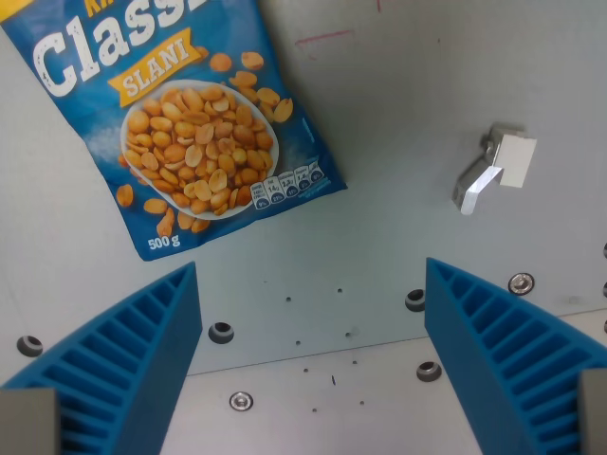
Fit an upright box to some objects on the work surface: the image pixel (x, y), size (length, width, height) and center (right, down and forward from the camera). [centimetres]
- small metal bracket: [508, 152]; [5.7, 3.1, 2.0]; [11.8, -3.4, 35.8] cm

